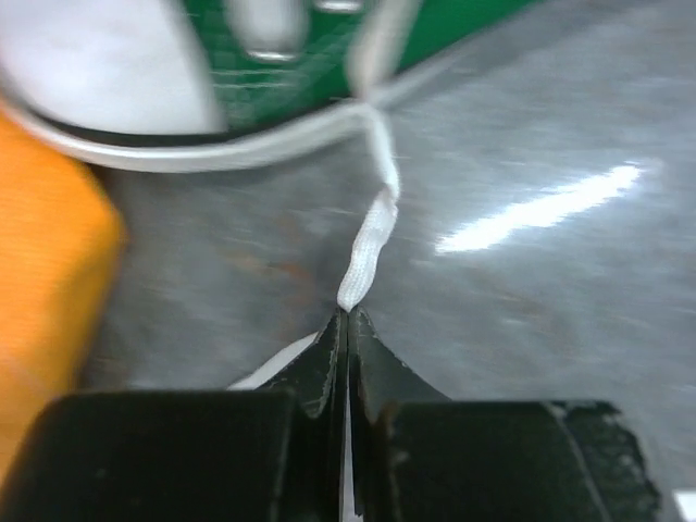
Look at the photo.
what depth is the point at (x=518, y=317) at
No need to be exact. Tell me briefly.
The point at (x=518, y=317) lies at roughly 15 cm from the camera.

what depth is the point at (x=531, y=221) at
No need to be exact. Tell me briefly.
The point at (x=531, y=221) lies at roughly 14 cm from the camera.

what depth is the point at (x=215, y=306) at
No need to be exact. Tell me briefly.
The point at (x=215, y=306) lies at roughly 16 cm from the camera.

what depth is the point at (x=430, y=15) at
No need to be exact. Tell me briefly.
The point at (x=430, y=15) lies at roughly 10 cm from the camera.

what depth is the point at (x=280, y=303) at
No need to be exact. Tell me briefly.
The point at (x=280, y=303) lies at roughly 16 cm from the camera.

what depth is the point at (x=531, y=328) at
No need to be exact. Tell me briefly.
The point at (x=531, y=328) lies at roughly 15 cm from the camera.

